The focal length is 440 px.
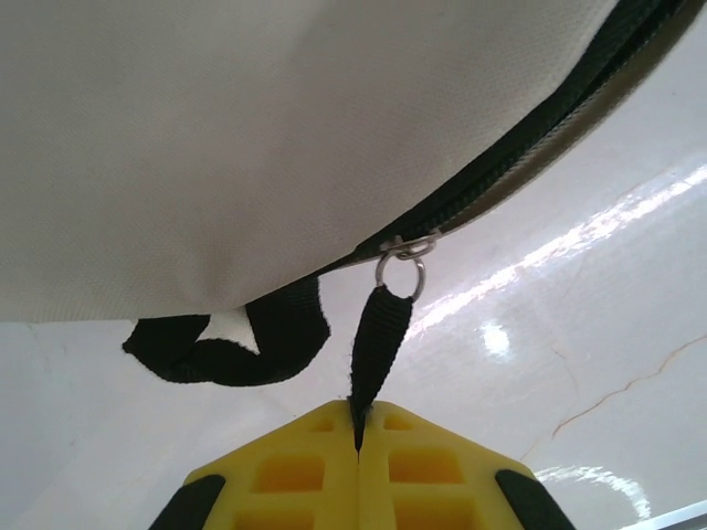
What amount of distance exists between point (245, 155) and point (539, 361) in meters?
0.136

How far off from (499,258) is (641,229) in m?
0.049

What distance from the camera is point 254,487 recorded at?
0.200 feet

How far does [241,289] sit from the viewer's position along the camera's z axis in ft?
0.477

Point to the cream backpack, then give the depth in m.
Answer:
(221,144), 0.149 m

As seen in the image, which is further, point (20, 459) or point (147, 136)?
point (20, 459)

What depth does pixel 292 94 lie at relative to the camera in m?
0.139

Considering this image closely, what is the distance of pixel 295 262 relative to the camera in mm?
134

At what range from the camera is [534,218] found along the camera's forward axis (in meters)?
0.153

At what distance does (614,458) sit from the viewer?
0.183 metres

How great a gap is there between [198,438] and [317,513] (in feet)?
0.539

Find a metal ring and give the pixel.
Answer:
(398,273)

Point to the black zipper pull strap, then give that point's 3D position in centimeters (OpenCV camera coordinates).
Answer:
(380,342), at (0.6, 1.8, 9.5)

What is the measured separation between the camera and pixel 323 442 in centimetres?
7.3

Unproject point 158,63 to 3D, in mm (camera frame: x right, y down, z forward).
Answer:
(-66, -67, 145)

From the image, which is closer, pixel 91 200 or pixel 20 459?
pixel 91 200

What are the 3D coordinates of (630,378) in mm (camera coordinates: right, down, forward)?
(109, 46, 170)

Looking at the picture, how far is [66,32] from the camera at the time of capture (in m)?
0.144

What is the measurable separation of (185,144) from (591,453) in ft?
0.670
